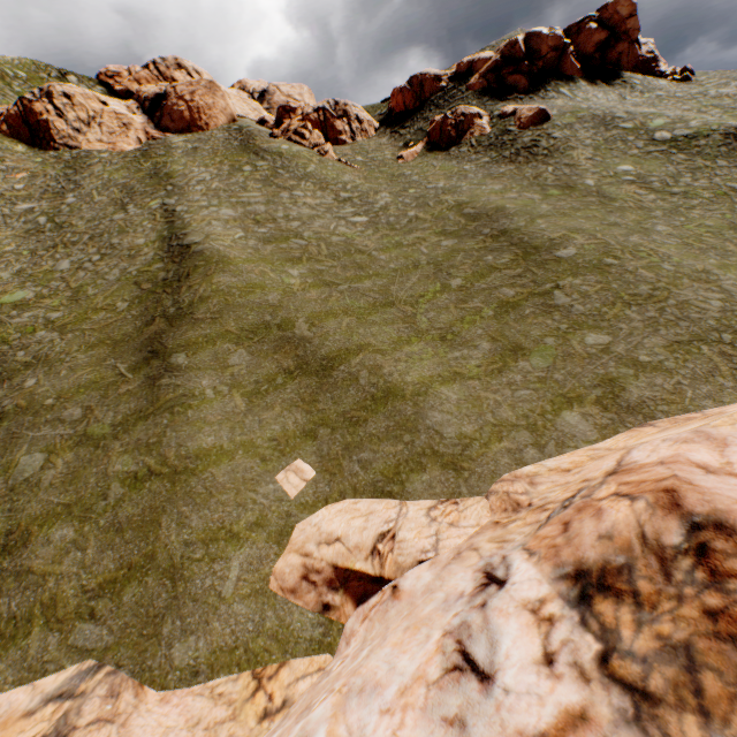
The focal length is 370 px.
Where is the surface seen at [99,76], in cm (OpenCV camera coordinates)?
(-4148, -4503, 5684)

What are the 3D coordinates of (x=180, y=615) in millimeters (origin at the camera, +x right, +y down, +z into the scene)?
(-5053, 6630, 9891)

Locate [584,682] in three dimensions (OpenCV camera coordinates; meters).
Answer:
(2.98, 4.34, 5.09)

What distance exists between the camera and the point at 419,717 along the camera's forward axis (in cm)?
512

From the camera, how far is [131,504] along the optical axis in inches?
486

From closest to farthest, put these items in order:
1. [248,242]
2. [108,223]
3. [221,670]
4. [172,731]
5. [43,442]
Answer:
[172,731] < [221,670] < [43,442] < [248,242] < [108,223]

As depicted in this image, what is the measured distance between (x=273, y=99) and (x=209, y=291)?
2814 inches

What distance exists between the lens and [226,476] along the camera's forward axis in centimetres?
1284

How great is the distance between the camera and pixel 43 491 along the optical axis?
13.4 meters

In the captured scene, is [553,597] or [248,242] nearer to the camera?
[553,597]

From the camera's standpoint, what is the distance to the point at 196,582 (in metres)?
10.4

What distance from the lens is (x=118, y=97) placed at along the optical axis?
183 ft

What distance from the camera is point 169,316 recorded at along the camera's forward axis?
19547mm

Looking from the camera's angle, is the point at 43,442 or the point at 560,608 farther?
the point at 43,442

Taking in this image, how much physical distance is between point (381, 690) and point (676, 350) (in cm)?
1586

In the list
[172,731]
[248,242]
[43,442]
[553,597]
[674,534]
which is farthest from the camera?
[248,242]

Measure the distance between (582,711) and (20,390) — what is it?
23087 millimetres

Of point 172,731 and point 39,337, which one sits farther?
point 39,337

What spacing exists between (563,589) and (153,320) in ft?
67.7

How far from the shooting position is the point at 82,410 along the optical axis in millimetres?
15906

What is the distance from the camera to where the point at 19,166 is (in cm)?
3556

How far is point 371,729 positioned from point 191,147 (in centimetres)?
4713

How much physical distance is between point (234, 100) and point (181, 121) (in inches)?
1166
